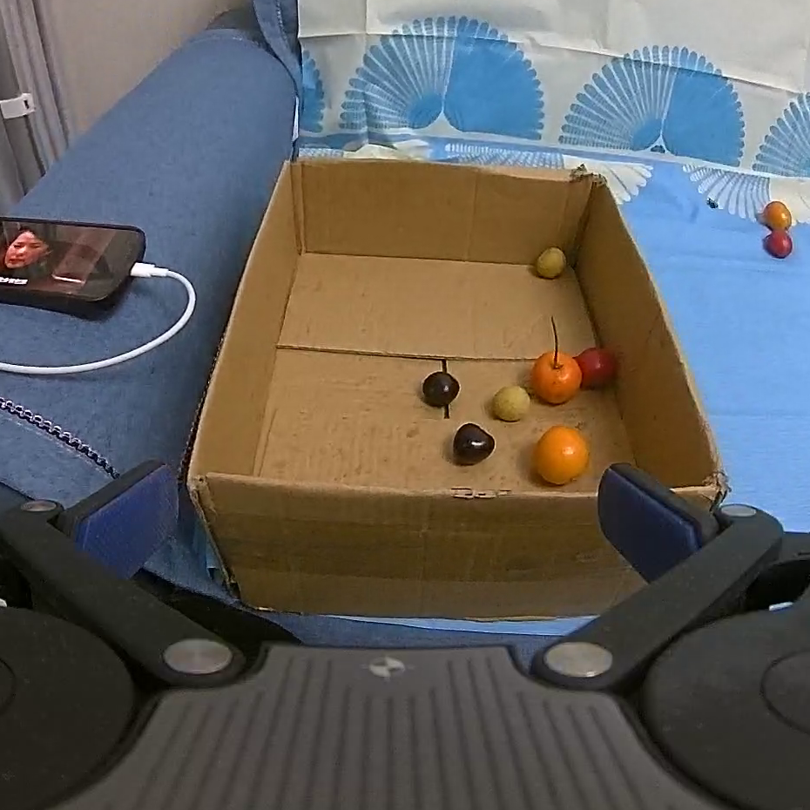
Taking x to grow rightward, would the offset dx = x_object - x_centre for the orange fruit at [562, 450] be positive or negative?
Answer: Positive
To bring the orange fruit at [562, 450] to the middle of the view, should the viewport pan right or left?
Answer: Right
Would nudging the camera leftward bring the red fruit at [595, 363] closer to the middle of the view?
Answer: No
